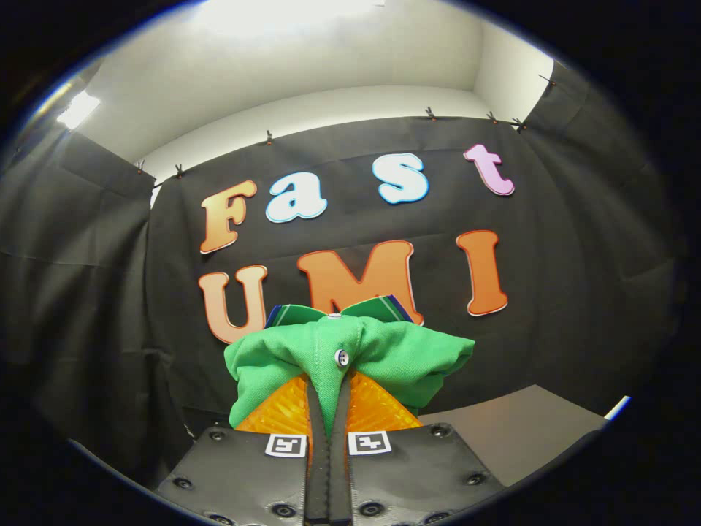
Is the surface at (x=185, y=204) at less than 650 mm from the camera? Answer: Nope.
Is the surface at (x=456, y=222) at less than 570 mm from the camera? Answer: Nope.
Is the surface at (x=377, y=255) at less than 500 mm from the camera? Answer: Nope.
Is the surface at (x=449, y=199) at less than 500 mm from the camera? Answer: Nope.
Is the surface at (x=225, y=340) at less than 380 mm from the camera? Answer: Nope.
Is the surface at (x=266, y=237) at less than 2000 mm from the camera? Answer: Yep.
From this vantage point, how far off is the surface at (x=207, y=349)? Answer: 855 mm.
